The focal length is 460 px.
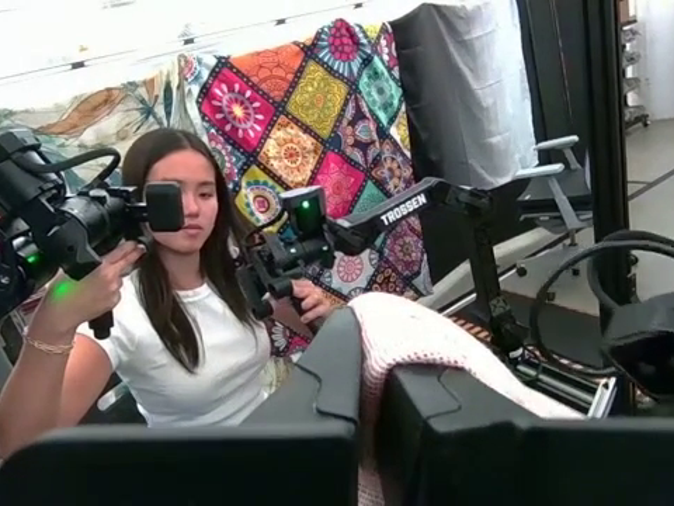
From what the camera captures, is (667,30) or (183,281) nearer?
(183,281)

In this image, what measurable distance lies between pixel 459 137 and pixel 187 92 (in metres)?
2.218

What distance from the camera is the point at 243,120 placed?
2.288 metres

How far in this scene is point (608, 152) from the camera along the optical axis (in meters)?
0.669

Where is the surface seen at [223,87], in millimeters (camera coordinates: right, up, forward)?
(-568, 826, 2232)

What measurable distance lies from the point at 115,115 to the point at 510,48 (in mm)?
2826

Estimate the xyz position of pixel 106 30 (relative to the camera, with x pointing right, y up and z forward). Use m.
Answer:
(-1.751, 1.687, 3.306)

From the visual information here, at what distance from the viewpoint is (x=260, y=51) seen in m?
2.397

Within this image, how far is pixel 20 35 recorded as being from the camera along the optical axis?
120.52 inches

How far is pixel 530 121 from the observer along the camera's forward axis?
3607 millimetres

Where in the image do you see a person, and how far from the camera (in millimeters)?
[187, 323], 886 millimeters

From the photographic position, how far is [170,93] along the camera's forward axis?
2147 mm

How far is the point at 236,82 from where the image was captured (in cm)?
227.9

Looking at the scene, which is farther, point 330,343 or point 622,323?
point 622,323

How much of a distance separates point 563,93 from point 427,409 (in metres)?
4.006

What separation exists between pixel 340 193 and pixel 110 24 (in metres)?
2.303

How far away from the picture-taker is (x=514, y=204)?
3.590 meters

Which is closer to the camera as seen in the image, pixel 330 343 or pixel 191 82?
pixel 330 343
